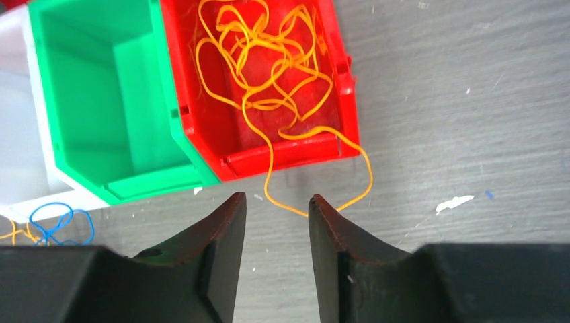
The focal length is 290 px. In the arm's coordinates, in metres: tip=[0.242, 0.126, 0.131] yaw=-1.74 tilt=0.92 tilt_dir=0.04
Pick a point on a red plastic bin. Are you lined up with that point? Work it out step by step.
Red plastic bin: at (218, 121)
Where the gripper would land if lowered straight down: (312, 186)
Error right in the image: about -0.073 m
Error up in the image: about 0.057 m
Image right, in the arm's axes = (cos(yaw), sin(yaw)) = (cos(-1.74), sin(-1.74)) = (-0.168, -0.986)
Image up, in the arm's axes = (-sin(yaw), cos(yaw)) = (0.986, -0.168)
Move = error right * image right + error up * image up = -0.073 * (-0.168, -0.986) + 0.057 * (0.986, -0.168) = (0.068, 0.062) m
Target = tip + move = (0.242, 0.126) + (0.068, 0.062) = (0.310, 0.188) m
Distance to move = sqrt(0.068^2 + 0.062^2) = 0.092 m
Lined up (within 0.02 m)? 0.092 >= 0.02, so no
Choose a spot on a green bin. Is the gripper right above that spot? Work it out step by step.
Green bin: at (125, 151)
Where the gripper would land if lowered straight down: (312, 186)
Error right in the image: about -0.192 m
Error up in the image: about 0.034 m
Image right, in the arm's axes = (cos(yaw), sin(yaw)) = (cos(-1.74), sin(-1.74)) = (-0.168, -0.986)
Image up, in the arm's axes = (-sin(yaw), cos(yaw)) = (0.986, -0.168)
Move = error right * image right + error up * image up = -0.192 * (-0.168, -0.986) + 0.034 * (0.986, -0.168) = (0.066, 0.184) m
Target = tip + move = (0.242, 0.126) + (0.066, 0.184) = (0.308, 0.310) m
Distance to move = sqrt(0.066^2 + 0.184^2) = 0.195 m
Lined up (within 0.02 m)? 0.195 >= 0.02, so no
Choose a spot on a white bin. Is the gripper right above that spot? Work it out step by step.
White bin: at (36, 185)
Where the gripper would land if lowered straight down: (312, 186)
Error right in the image: about -0.308 m
Error up in the image: about -0.002 m
Image right, in the arm's axes = (cos(yaw), sin(yaw)) = (cos(-1.74), sin(-1.74)) = (-0.168, -0.986)
Image up, in the arm's axes = (-sin(yaw), cos(yaw)) = (0.986, -0.168)
Move = error right * image right + error up * image up = -0.308 * (-0.168, -0.986) + (-0.002) * (0.986, -0.168) = (0.050, 0.304) m
Target = tip + move = (0.242, 0.126) + (0.050, 0.304) = (0.292, 0.430) m
Distance to move = sqrt(0.050^2 + 0.304^2) = 0.308 m
Lined up (within 0.02 m)? 0.308 >= 0.02, so no
